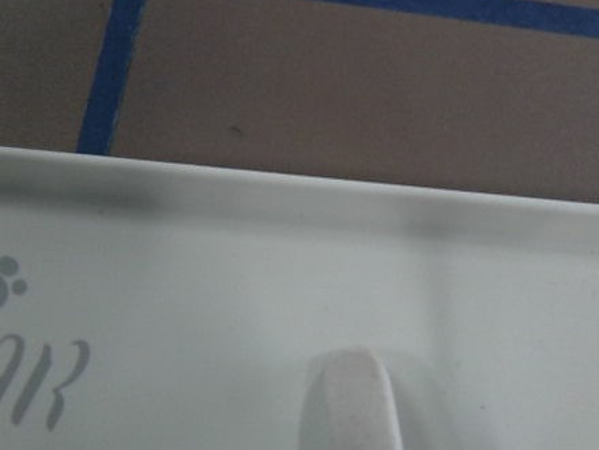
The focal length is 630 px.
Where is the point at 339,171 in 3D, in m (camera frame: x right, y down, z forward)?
(0.012, -0.016, 0.184)

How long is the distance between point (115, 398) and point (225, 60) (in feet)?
0.335

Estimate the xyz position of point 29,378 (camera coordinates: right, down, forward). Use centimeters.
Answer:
(-7.2, 4.1, 17.3)

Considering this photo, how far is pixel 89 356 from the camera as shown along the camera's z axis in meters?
0.173

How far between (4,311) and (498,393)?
135 millimetres

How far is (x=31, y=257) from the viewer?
0.592ft

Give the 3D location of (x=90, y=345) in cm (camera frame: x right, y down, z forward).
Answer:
(-5.6, 3.3, 17.4)

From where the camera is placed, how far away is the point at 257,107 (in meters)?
0.191

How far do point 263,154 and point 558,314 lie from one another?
9.5 cm

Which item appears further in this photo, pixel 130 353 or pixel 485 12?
pixel 485 12

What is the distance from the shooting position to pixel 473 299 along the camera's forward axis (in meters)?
0.170

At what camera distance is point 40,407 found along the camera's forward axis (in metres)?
0.171

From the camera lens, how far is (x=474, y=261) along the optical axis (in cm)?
17.2

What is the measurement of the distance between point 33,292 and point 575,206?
148 millimetres

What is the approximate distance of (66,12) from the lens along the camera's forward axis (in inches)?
7.99

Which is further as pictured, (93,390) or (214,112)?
(214,112)

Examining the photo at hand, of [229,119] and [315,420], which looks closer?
[315,420]

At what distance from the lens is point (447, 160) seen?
182 mm

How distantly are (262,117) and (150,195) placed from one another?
40 millimetres

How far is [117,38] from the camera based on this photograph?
0.655 feet

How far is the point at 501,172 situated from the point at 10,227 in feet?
0.458
